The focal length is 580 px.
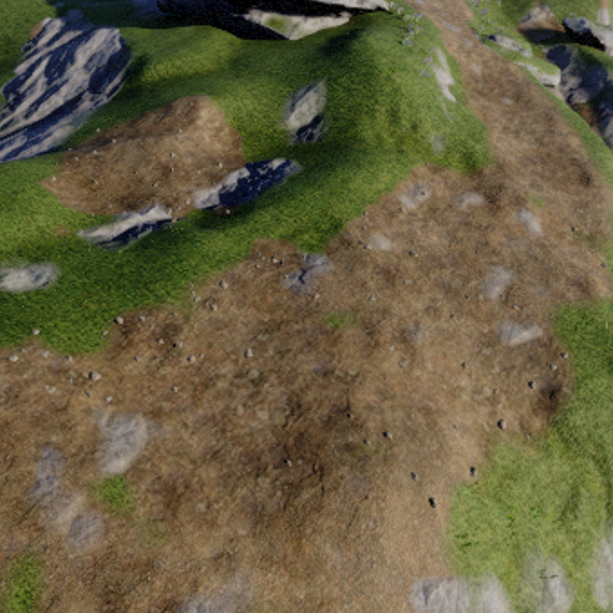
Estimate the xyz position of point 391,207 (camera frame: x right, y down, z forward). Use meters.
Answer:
(3.62, -4.61, 26.71)

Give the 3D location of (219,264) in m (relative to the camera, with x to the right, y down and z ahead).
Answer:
(-3.41, -1.66, 22.00)

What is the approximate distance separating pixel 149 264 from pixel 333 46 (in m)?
20.2

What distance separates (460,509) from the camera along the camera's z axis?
18.8 m

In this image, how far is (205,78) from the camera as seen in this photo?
32.7 m

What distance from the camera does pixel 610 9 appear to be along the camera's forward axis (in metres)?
53.4

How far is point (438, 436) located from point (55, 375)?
38.8 feet

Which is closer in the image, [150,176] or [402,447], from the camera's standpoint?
[402,447]

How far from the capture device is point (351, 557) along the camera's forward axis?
1672 centimetres

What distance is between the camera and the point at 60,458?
15328mm

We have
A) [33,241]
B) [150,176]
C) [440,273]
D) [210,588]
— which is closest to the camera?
[210,588]

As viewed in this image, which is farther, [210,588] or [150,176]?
[150,176]

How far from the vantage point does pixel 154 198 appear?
26.0 metres

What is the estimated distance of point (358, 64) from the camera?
32.1m

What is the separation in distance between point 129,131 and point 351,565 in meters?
23.1

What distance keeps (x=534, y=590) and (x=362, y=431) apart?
7032mm

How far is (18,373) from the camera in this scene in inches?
652

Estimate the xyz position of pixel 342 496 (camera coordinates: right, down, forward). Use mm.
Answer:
(783, 5020, 17190)

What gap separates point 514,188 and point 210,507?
73.0 ft

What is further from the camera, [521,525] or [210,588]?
[521,525]

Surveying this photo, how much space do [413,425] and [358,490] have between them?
296 centimetres

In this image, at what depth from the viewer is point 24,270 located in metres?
20.6

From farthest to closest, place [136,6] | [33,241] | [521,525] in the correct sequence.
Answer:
1. [136,6]
2. [33,241]
3. [521,525]
